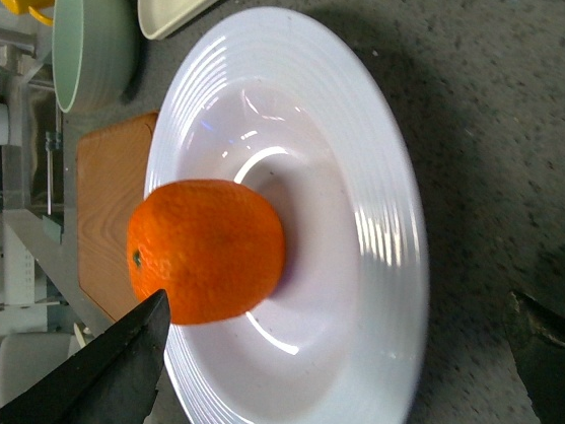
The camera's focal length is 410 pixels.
How much further away from here is the point at (52,19) than the point at (510,115)?
Along the viewing axis, the point at (52,19) lies beyond the point at (510,115) by 30.1 centimeters.
Depth reading at the orange near (208,251)?
Relative to the camera, the orange near (208,251) sits at a depth of 16.8 centimeters.
Which sits closer to the camera, the point at (107,396) or the plate near (375,186), in this frame?
Of the point at (107,396) and the plate near (375,186), the shallower in depth is the point at (107,396).
Estimate the real-world distance between the point at (107,396) and the point at (129,262).
Between the point at (107,396) and the point at (129,262), the distance is 12.8 centimeters.
